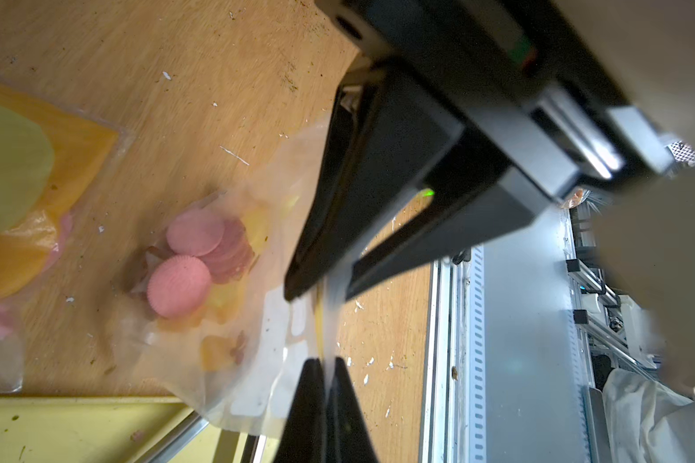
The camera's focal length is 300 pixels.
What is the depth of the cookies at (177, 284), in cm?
21.6
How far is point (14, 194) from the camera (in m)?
0.17
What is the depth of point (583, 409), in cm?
63.4
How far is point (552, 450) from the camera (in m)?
0.52
